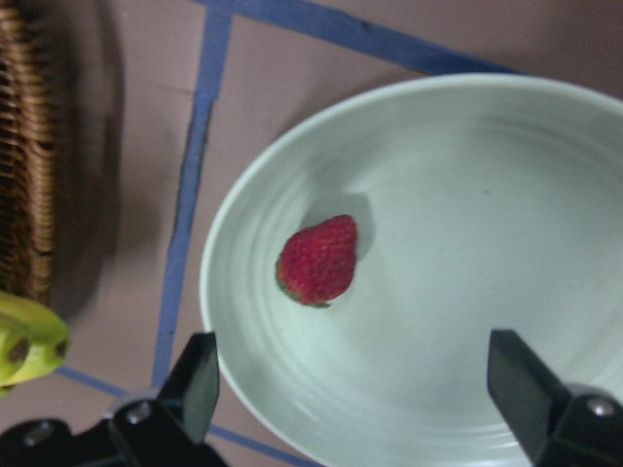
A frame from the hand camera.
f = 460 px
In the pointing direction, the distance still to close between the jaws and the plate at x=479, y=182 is 0.012 m.
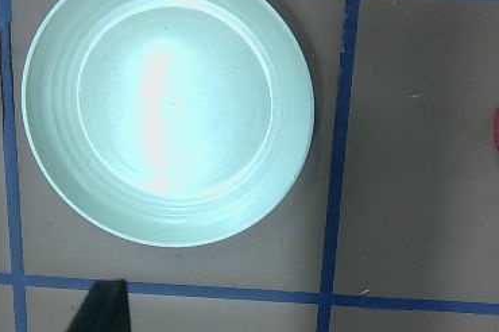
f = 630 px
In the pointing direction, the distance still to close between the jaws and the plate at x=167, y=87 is 0.282 m.
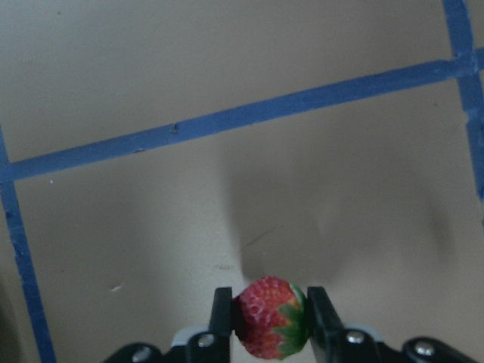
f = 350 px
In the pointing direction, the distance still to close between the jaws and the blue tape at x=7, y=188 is 0.035 m.
